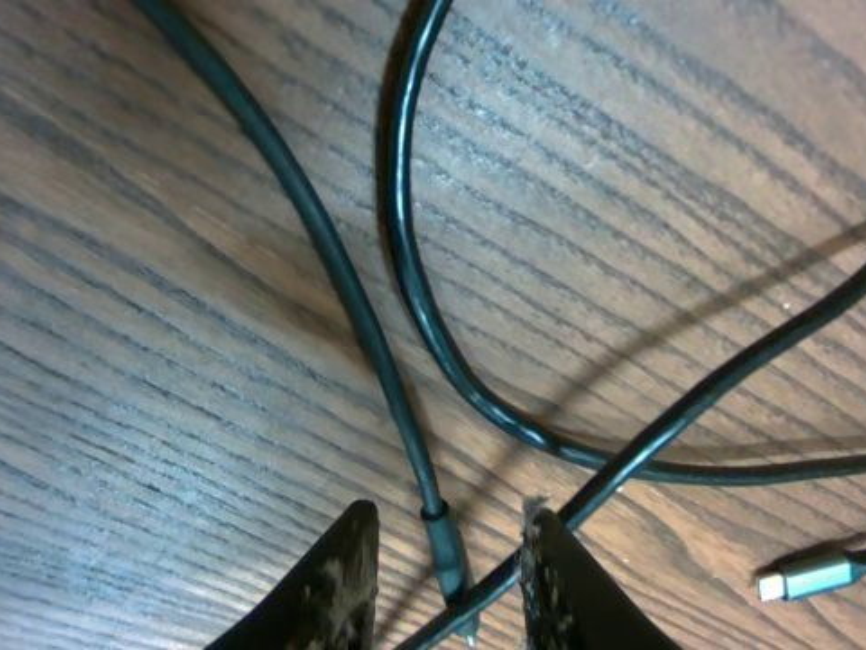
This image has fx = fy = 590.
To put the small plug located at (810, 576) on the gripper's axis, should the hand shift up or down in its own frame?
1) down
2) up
1)
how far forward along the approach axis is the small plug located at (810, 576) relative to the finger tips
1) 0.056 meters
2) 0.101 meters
1)
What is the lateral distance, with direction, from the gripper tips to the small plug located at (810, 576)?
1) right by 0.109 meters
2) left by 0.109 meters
1)
